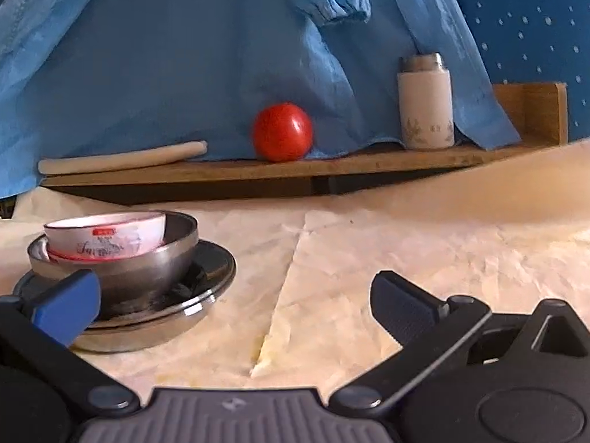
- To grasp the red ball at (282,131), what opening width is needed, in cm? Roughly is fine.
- 7 cm
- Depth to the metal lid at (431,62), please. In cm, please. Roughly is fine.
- 44 cm
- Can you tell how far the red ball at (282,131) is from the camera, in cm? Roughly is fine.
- 47 cm
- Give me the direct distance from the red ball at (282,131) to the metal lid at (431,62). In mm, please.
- 195 mm
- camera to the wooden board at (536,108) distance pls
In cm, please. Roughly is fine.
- 44 cm
